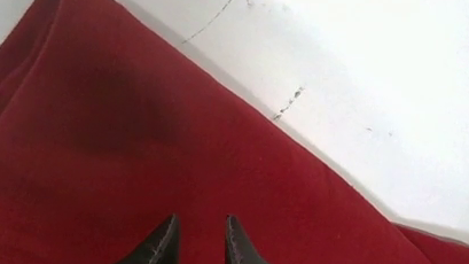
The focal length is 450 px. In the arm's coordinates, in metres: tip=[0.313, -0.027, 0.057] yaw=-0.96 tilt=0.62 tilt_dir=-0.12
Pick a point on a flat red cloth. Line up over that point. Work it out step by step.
Flat red cloth: at (103, 123)
Going straight down, the gripper lands at: (161, 176)
Offset right in the picture: about -0.020 m
Offset up in the picture: about 0.025 m
Picture right, in the arm's axes = (cos(yaw), sin(yaw)) = (cos(-0.96), sin(-0.96)) = (0.574, -0.819)
Picture up, in the arm's axes = (-sin(yaw), cos(yaw)) = (0.819, 0.574)
Move = offset right * picture right + offset up * picture up = -0.020 * (0.574, -0.819) + 0.025 * (0.819, 0.574) = (0.009, 0.031) m
New position = tip + move = (0.313, -0.027) + (0.009, 0.031) = (0.322, 0.004) m
Distance to move = sqrt(0.009^2 + 0.031^2) = 0.032 m
Lined up to begin with (within 0.02 m)? 0.032 >= 0.02, so no
